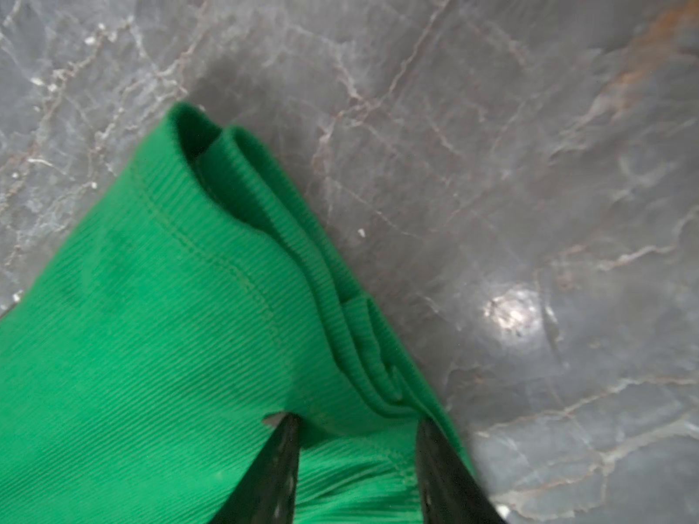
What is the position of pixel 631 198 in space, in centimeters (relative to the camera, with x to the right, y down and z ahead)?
(7.4, -1.6, 7.3)

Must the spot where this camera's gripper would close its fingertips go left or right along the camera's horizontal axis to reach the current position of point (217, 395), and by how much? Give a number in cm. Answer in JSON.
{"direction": "left", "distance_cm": 4.5}

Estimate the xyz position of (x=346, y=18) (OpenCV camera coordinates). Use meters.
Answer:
(-0.001, -0.058, 0.075)

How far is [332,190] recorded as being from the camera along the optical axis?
0.087 metres

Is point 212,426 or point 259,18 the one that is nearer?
point 259,18

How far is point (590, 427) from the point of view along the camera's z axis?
9.2 cm

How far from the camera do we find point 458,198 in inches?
3.19

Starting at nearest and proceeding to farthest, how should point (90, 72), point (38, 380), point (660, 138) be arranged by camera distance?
1. point (660, 138)
2. point (90, 72)
3. point (38, 380)

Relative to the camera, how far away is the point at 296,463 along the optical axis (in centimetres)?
8.9

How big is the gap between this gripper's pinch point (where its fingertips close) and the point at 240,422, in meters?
0.038

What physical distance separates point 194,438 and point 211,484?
2.2 centimetres

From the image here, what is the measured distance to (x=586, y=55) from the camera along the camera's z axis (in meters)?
0.068

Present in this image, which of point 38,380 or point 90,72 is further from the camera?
point 38,380

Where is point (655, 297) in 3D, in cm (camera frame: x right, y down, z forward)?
(8.5, 0.9, 7.8)

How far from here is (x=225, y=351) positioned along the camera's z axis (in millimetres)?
92

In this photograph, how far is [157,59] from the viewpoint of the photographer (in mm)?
86

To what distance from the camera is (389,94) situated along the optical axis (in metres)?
0.077

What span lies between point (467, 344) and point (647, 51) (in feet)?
0.267

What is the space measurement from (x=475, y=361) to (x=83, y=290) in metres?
0.127

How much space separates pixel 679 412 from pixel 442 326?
75 mm

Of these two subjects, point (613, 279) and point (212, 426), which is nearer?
point (613, 279)

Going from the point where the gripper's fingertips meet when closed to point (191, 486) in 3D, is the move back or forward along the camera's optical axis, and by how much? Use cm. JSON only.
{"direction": "forward", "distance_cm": 1.8}

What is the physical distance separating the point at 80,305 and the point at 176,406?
0.044 m

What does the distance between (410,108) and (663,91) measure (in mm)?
59

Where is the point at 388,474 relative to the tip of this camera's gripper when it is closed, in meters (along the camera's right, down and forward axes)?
(0.011, 0.017, 0.005)

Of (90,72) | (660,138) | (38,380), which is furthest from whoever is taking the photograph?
(38,380)

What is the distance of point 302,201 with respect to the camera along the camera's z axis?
8.7 cm
